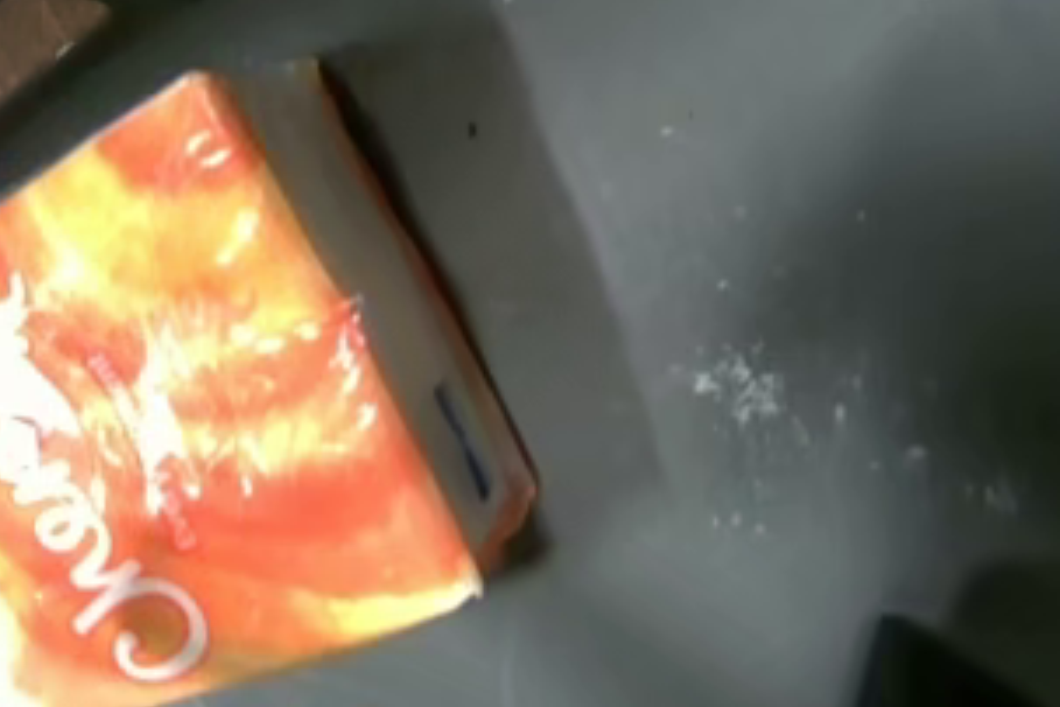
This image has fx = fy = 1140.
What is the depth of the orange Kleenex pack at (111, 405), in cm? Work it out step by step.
Actual size ≈ 4.6 cm
Endpoints: (1, 200), (256, 675)
Apparent size = √((256 − 1)² + (675 − 200)²) = 539 px
Distance = focal length × actual size / apparent size = 1140 × 4.6 / 539 = 9.7 cm
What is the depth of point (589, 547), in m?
0.12
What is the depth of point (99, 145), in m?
0.09
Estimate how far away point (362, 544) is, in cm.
9.2
